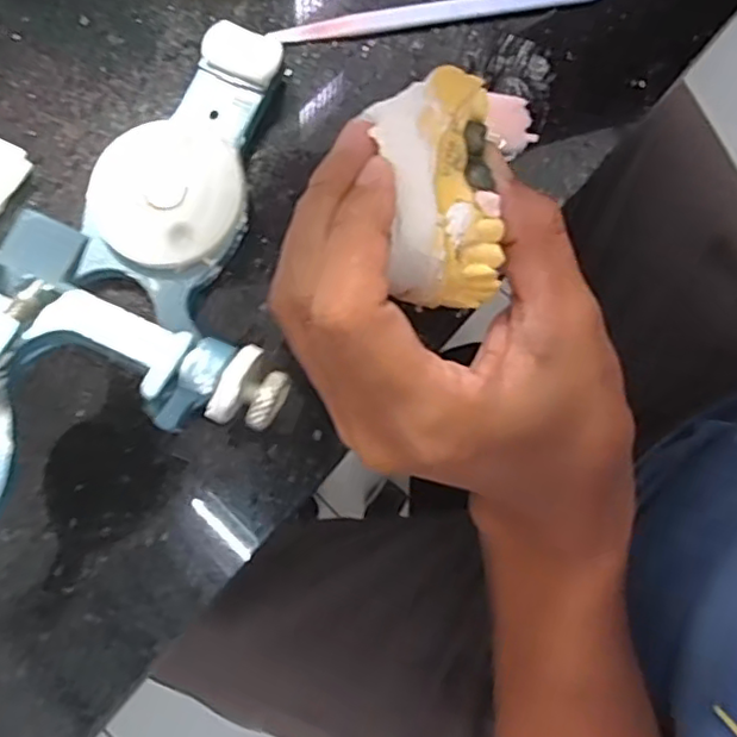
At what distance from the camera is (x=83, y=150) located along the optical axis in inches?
10.44

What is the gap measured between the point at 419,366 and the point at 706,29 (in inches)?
8.72

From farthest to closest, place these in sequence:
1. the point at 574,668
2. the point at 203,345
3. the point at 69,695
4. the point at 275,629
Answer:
the point at 275,629
the point at 574,668
the point at 69,695
the point at 203,345

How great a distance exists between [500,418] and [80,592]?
15.5cm

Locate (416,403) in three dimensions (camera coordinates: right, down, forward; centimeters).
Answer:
(1.1, 0.8, 18.2)

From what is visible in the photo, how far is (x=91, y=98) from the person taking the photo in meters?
0.270

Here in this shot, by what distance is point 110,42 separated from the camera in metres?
0.273

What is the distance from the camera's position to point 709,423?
0.488 m

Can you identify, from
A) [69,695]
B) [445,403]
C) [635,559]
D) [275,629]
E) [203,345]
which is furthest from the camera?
[275,629]

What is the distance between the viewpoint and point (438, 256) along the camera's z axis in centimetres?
19.2

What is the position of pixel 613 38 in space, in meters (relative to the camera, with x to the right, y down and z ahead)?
(0.102, -0.139, 0.294)

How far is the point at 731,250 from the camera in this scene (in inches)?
21.98

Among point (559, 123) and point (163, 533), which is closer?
point (163, 533)

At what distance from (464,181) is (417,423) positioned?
6.6 cm

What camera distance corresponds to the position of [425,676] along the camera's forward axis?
478 millimetres

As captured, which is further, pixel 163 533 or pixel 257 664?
pixel 257 664

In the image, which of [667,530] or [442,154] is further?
[667,530]

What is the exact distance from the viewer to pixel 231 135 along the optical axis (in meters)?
0.257

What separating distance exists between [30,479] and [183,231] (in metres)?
0.104

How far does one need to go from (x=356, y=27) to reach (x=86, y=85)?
0.116 metres

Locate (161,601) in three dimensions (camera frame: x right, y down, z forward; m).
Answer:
(-0.071, 0.078, 0.244)

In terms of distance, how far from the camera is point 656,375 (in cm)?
55.4

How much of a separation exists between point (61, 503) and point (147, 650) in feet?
0.189
